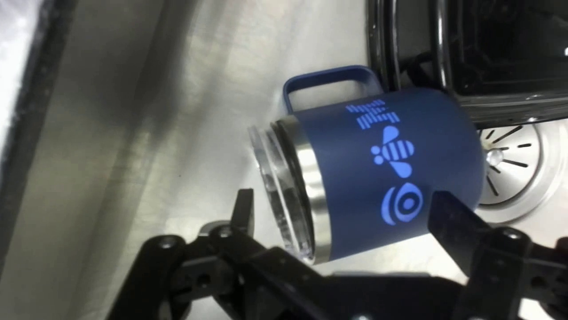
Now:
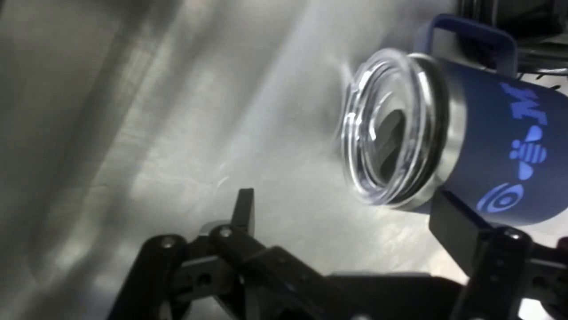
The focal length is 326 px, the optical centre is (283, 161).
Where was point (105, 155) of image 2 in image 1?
[115, 274]
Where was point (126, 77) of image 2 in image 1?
[124, 204]
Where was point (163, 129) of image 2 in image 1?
hidden
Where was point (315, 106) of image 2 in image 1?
hidden
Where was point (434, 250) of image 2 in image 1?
hidden
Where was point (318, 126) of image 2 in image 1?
hidden
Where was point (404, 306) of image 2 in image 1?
on the gripper
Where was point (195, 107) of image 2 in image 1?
[187, 216]
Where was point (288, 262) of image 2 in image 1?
on the gripper
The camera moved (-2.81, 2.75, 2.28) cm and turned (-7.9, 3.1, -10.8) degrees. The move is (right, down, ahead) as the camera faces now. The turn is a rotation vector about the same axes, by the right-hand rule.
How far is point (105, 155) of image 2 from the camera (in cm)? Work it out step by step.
Match in image 1: (115, 274)
Lens distortion: small
Corrected for the turn = (115, 274) rotated by (7.9, -3.1, 10.8) degrees = (84, 194)
Disparity in y = 194 - 155 = 39 px
Pixels from centre = 194 - 161 = 33 px
Depth = (focal length * move down - pixels from centre * move ahead) / disparity = (326 * 2.75 - 33 * 2.28) / 39 = (896.5 - 75.24) / 39 = 821.26 / 39 = 21.1 cm
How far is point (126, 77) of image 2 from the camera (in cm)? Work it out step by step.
Match in image 1: (124, 204)
Lens distortion: small
Corrected for the turn = (124, 204) rotated by (7.9, -3.1, 10.8) degrees = (101, 127)
Disparity in y = 127 - 77 = 50 px
Pixels from centre = 127 - 161 = -34 px
Depth = (focal length * move down - pixels from centre * move ahead) / disparity = (326 * 2.75 - (-34) * 2.28) / 50 = (896.5 - (-77.52)) / 50 = 974.02 / 50 = 19.5 cm
